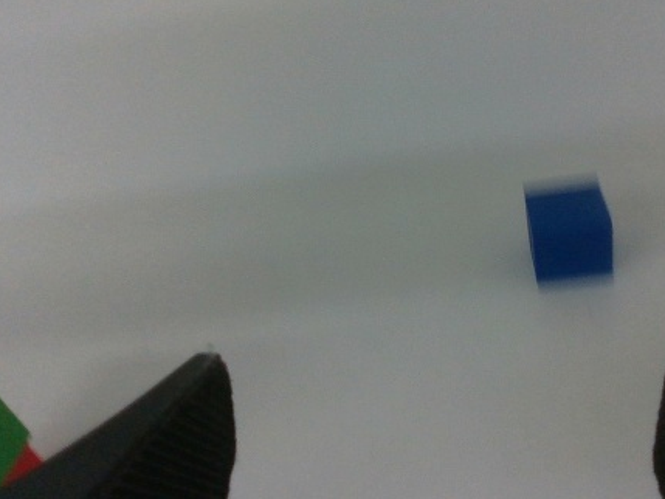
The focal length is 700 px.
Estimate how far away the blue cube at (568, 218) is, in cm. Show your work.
Actual span: about 5.9 cm
Edges: (565, 187), (575, 276)
Span in pixels = sqrt((575 - 565)^2 + (276 - 187)^2) = 90 px
Distance = focal length * actual span / span in pixels = 700 * 5.9 / 90 = 45.9 cm
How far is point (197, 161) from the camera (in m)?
0.649
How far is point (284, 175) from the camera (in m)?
0.638
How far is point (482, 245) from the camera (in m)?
0.506
